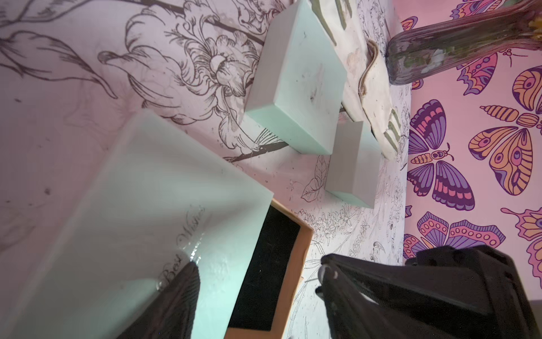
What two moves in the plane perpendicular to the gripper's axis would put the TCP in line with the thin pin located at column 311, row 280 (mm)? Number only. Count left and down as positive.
(-63, 141)
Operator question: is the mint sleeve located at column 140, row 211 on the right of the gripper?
No
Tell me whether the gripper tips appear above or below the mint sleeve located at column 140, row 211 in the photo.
Below
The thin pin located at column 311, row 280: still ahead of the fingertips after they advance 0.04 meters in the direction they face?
Yes
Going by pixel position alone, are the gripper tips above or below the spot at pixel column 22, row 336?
Above
